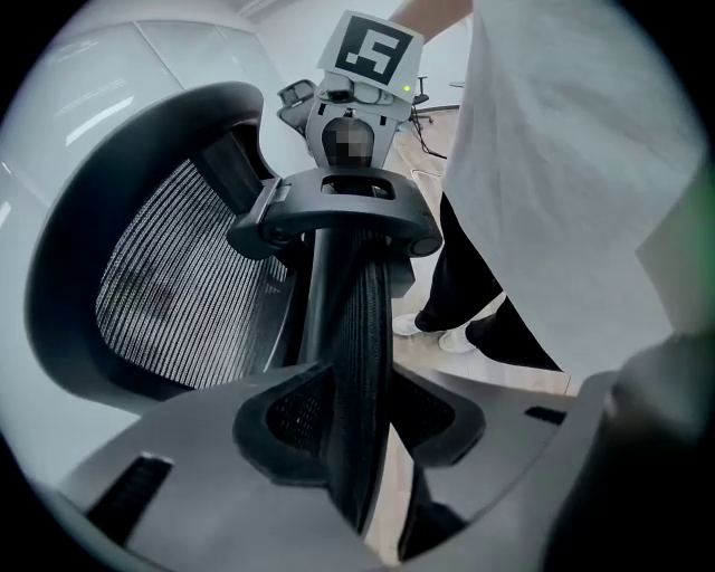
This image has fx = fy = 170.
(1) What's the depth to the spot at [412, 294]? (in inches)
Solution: Around 37.4 in
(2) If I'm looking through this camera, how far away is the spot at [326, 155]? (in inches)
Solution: Around 7.0 in
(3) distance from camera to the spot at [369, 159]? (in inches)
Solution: Around 6.9 in
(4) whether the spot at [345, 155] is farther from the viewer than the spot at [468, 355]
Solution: Nope
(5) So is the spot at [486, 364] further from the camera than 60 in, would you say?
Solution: Nope
